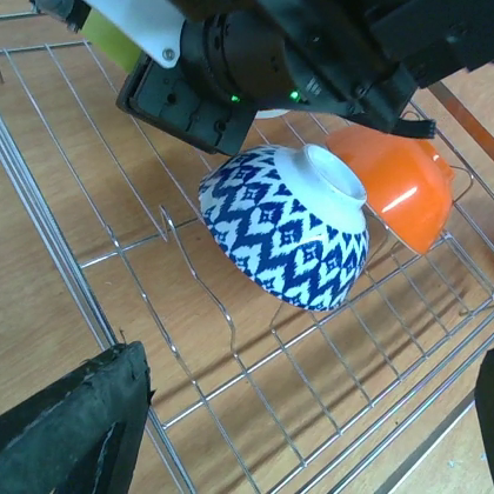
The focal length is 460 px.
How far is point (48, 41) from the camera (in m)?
0.41
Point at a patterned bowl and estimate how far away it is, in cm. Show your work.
Location: (280, 206)
Opposite edges: (233, 157), (355, 279)
Size in the image = √((355 - 233)² + (279 - 157)²) = 173 px
Real size ≈ 9.9 cm
Distance from the camera = focal length · real size / size in the image = 460 · 9.9 / 173 = 26.3 cm
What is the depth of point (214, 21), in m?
0.19
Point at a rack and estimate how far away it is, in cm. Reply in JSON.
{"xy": [304, 396], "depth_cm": 31.3}
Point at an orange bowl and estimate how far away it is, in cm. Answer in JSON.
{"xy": [402, 171], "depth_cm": 31.3}
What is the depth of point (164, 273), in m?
0.33
